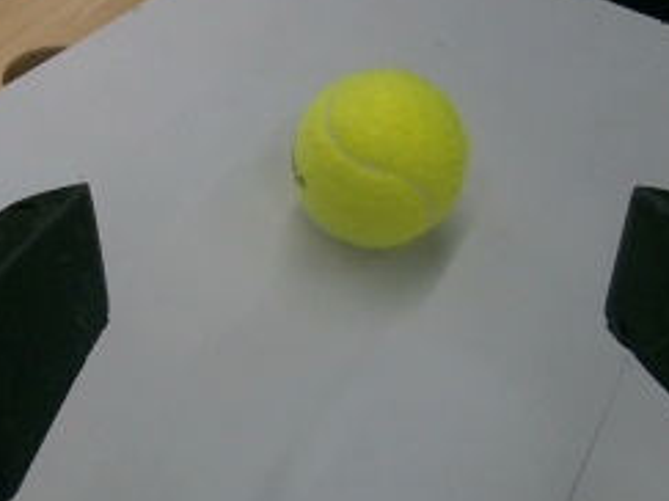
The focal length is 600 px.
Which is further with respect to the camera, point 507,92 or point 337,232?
point 507,92

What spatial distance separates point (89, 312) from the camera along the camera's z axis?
9.2 cm

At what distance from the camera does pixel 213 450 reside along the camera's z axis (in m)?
0.19

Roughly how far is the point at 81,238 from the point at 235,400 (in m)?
0.12

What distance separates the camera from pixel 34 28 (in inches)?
13.85

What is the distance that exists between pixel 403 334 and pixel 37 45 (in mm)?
276

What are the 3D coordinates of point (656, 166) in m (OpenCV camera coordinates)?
(0.157, -0.041, 0.295)

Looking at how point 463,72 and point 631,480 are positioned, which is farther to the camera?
point 463,72

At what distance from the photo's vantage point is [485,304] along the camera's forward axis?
23.6 cm

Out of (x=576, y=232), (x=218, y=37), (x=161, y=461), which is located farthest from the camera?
(x=218, y=37)

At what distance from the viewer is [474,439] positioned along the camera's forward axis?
0.20 meters

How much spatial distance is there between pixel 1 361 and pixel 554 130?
28.9cm

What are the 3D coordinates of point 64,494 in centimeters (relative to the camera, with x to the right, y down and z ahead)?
(-8.3, 7.5, 17.8)

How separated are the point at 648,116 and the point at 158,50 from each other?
260 millimetres

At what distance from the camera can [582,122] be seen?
1.019 ft

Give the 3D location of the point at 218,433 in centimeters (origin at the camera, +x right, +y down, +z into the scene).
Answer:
(-3.8, 6.0, 19.4)

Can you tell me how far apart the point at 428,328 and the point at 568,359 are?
5.3cm

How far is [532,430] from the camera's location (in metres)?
0.21

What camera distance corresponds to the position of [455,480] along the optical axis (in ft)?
0.63

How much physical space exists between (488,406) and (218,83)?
7.90 inches

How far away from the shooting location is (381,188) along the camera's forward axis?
0.20 m

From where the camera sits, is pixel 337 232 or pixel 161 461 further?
pixel 337 232

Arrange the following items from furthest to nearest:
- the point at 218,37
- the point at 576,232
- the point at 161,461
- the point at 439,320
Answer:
1. the point at 218,37
2. the point at 576,232
3. the point at 439,320
4. the point at 161,461
